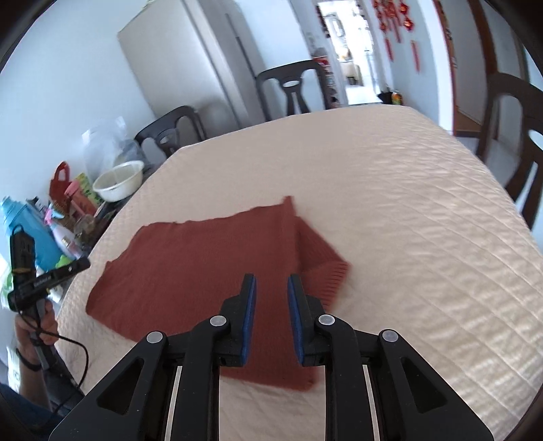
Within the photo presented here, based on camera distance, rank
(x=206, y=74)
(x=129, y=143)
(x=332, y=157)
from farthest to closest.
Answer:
1. (x=206, y=74)
2. (x=129, y=143)
3. (x=332, y=157)

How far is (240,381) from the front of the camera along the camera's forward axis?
0.140 metres

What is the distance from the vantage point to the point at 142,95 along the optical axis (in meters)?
0.990

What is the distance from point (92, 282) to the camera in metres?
0.327

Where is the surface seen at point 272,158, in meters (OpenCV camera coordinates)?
(0.006, -0.143, 0.415)

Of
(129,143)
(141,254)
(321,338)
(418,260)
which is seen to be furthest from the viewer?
(129,143)

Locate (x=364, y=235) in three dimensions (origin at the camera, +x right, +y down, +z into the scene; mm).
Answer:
(100, 8, 204)

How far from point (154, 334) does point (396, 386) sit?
0.086m

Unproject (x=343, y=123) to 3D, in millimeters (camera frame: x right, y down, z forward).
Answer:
(179, -251, 438)

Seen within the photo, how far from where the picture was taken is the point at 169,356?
0.062 m

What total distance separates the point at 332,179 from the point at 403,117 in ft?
1.046

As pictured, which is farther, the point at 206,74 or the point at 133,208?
the point at 206,74

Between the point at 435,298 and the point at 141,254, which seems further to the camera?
the point at 141,254

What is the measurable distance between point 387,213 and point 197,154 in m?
0.610

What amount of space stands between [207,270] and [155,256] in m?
0.113

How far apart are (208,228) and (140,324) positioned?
0.162 m

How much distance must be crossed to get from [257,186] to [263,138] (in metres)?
0.238

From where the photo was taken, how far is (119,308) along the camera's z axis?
8.64 inches

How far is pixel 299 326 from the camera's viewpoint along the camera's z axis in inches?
3.02

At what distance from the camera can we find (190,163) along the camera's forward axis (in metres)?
0.601

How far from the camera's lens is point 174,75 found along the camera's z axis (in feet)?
3.031

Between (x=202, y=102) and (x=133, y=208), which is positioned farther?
(x=202, y=102)

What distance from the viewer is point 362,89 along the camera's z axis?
9.520ft
